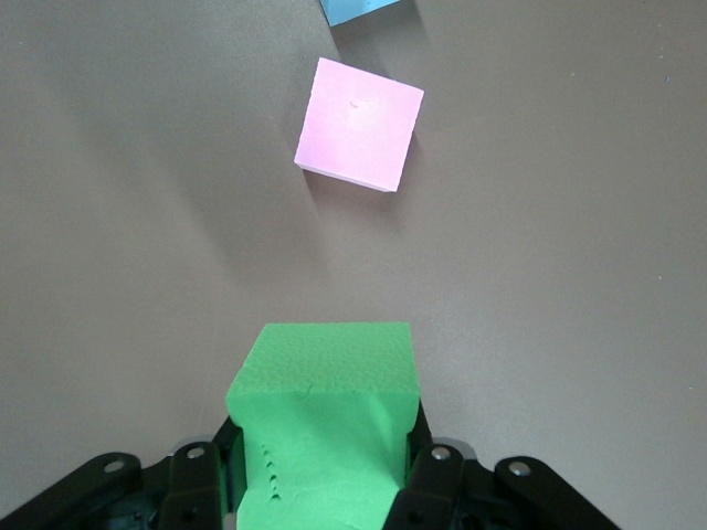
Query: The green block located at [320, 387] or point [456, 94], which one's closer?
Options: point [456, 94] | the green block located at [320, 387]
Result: the green block located at [320, 387]
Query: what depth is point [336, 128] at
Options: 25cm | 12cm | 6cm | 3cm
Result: 25cm
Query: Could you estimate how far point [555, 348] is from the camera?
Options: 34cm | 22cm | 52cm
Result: 34cm
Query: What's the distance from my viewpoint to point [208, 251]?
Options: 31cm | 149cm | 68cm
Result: 31cm
